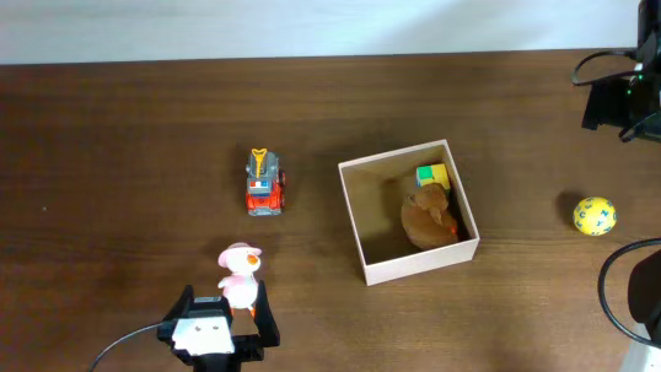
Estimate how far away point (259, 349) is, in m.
0.722
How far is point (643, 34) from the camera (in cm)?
66.1
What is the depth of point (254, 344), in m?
0.698
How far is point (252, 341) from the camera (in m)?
0.693
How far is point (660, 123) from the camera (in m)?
0.731
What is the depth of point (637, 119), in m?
0.718
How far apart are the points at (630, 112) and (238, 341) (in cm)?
57.1
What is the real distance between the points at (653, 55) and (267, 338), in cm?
56.3
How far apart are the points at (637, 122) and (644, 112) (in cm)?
3.3
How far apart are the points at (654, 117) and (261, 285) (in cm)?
54.9
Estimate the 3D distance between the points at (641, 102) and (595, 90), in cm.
10.8
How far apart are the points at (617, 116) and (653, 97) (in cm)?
9.5
